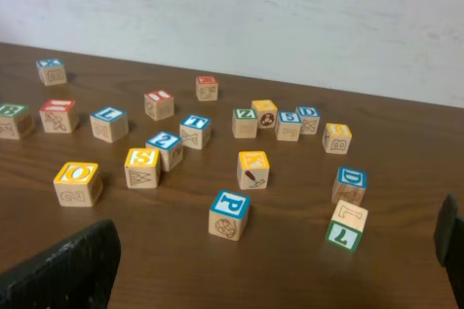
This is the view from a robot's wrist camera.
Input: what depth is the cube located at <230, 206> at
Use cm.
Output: approximately 28.3cm
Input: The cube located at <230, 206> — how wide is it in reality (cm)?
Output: approximately 3.4cm
